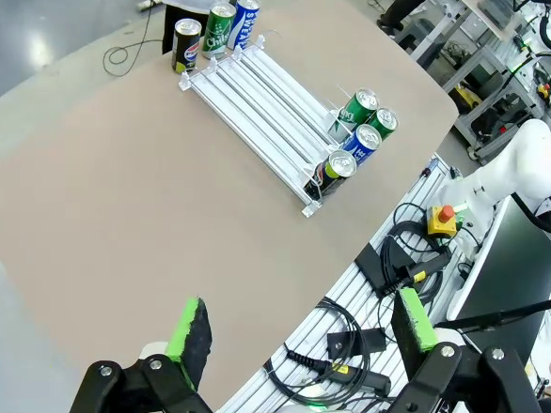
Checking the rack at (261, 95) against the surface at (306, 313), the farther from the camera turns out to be the rack at (261, 95).
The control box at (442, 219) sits 85.3 centimetres from the camera.
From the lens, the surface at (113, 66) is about 167.0 centimetres away.
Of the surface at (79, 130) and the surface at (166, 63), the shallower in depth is the surface at (79, 130).
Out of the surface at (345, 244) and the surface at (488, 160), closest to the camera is the surface at (345, 244).
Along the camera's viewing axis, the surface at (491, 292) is 82.8 centimetres out.
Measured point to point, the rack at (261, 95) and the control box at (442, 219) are 57.6 centimetres apart.
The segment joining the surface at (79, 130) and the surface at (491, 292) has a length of 110.9 centimetres.
